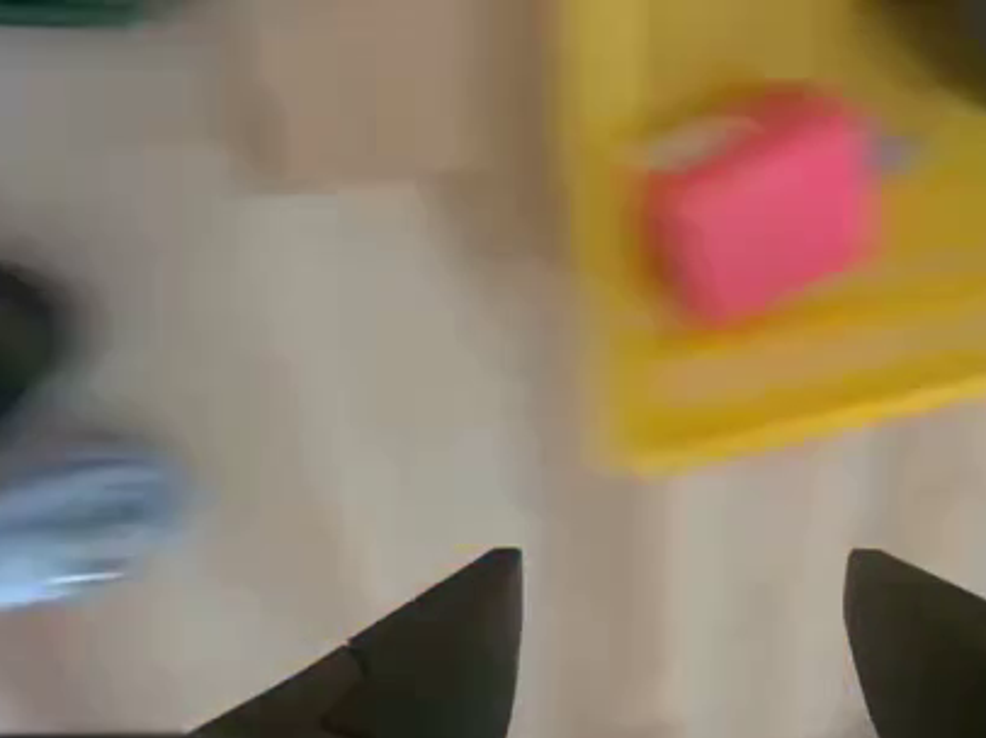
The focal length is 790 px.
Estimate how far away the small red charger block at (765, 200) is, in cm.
15.4
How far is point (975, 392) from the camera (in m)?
0.16
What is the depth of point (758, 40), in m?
0.16
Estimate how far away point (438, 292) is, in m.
0.17
